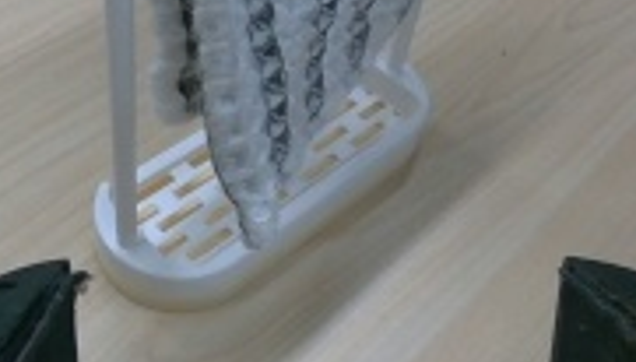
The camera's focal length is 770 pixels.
Q: The spot at pixel column 138, row 328 or the spot at pixel column 560, row 163, farther from camera?
A: The spot at pixel column 560, row 163
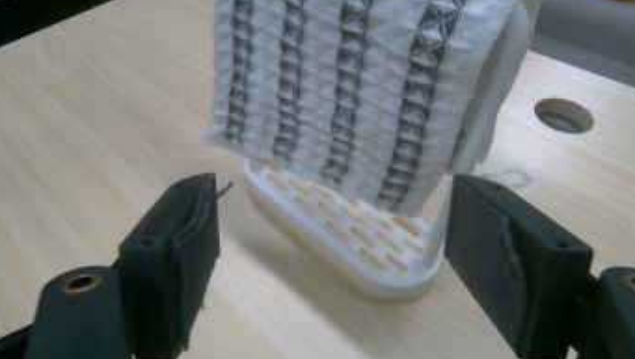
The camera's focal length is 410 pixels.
Q: The cloth @ column 358, row 62 or the spot at pixel column 153, row 80, farther from camera?
A: The spot at pixel column 153, row 80
